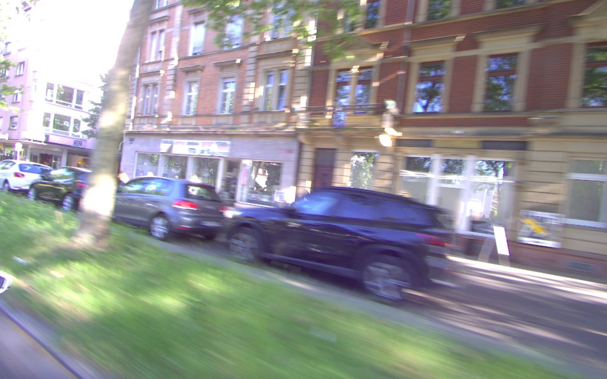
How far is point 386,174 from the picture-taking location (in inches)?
502

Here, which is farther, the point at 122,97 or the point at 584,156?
the point at 584,156

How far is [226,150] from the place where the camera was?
1727 centimetres

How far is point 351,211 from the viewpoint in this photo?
509 cm

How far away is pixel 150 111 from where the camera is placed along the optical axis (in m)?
21.3

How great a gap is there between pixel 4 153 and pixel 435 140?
44984mm

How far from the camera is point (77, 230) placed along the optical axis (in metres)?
5.02

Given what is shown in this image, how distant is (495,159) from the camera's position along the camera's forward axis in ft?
36.5

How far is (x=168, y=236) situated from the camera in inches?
275

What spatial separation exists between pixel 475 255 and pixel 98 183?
37.2 feet

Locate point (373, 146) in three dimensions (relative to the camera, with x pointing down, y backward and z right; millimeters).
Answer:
(-2102, -13073, 2892)

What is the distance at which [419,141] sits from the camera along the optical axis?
40.3 ft

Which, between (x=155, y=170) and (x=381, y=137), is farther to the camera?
(x=155, y=170)

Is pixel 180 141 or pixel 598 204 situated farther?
pixel 180 141

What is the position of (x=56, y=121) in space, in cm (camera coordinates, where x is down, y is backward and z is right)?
(-824, -3479, -2768)

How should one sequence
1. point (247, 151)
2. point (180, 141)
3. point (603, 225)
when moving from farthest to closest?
point (180, 141), point (247, 151), point (603, 225)

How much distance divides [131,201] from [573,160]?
13.2 m

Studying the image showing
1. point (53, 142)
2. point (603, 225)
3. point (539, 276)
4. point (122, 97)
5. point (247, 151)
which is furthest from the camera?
point (53, 142)

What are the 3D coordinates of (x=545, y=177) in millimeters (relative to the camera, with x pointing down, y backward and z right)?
(-625, -10097, 7797)

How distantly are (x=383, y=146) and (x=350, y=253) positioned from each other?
8878 millimetres

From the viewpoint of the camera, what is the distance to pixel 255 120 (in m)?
16.4

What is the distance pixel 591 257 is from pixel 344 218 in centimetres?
924

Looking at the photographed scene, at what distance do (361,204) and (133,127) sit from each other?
2117 cm
